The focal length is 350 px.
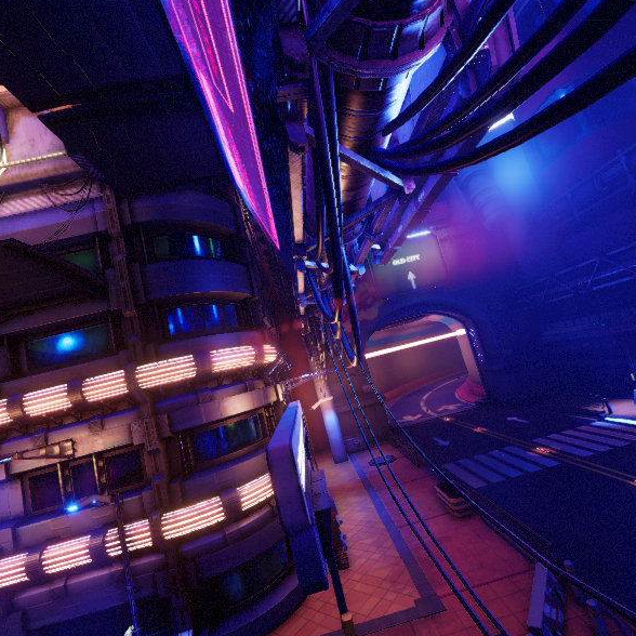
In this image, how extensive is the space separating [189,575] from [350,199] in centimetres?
1216

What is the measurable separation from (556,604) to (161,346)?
13825mm

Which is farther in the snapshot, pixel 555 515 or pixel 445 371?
pixel 445 371

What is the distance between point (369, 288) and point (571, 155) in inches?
824

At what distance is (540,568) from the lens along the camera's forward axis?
394 inches

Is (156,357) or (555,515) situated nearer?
(156,357)

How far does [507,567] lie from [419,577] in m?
2.95

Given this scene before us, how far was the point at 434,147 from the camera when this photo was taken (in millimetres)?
3375

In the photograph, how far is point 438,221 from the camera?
3960 centimetres

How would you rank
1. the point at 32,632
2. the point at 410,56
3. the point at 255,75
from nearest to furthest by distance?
1. the point at 410,56
2. the point at 255,75
3. the point at 32,632

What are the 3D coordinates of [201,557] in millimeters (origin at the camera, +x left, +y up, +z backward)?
(3748, -7698, -11150)

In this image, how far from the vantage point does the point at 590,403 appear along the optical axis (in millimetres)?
25717

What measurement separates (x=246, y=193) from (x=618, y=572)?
15890mm

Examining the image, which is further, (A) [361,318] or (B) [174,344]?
(A) [361,318]

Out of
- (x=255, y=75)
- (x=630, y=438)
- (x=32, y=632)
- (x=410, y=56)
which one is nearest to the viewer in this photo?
(x=410, y=56)

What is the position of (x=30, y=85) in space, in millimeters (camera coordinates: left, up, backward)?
(6533, 5279, -7765)

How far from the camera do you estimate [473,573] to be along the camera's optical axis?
11.8 m

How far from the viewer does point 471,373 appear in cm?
4507

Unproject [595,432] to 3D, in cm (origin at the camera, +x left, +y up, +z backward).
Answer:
(-1748, -718, -2206)

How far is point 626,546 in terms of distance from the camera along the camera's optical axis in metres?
11.6

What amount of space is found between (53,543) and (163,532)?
359 centimetres

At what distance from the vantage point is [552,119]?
2198mm

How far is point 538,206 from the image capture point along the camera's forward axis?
34176 millimetres
